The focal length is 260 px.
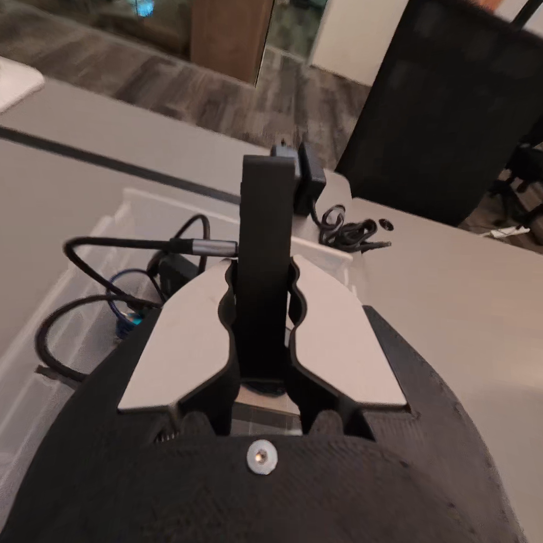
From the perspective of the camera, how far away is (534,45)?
21.48 inches

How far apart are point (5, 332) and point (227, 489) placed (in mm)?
282

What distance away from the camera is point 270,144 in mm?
1923

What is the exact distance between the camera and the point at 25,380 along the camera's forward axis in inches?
5.51

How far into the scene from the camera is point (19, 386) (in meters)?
0.137

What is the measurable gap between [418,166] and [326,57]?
3.451 metres

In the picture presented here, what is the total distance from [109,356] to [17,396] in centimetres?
11.7

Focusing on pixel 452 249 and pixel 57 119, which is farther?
pixel 452 249

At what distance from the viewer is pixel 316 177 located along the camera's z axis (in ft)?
1.233

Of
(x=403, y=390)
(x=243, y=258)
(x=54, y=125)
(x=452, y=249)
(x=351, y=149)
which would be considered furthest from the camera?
(x=351, y=149)

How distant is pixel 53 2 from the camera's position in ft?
7.246

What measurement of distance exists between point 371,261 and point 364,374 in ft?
1.393

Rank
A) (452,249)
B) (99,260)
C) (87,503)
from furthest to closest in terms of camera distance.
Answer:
1. (452,249)
2. (99,260)
3. (87,503)

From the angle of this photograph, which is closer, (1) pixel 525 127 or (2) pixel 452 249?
(2) pixel 452 249

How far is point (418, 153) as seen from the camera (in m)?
0.646

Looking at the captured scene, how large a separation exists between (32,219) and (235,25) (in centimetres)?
255.8

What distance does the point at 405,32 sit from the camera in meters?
0.509

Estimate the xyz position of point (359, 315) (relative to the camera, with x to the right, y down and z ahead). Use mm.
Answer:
(30, 15, 91)

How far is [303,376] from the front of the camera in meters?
0.069

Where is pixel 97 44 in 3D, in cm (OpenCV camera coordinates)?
(-134.6, -175.2, 201.2)

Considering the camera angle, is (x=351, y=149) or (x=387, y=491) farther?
(x=351, y=149)

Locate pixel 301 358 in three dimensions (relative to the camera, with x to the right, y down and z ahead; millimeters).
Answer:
(9, 25, 74)
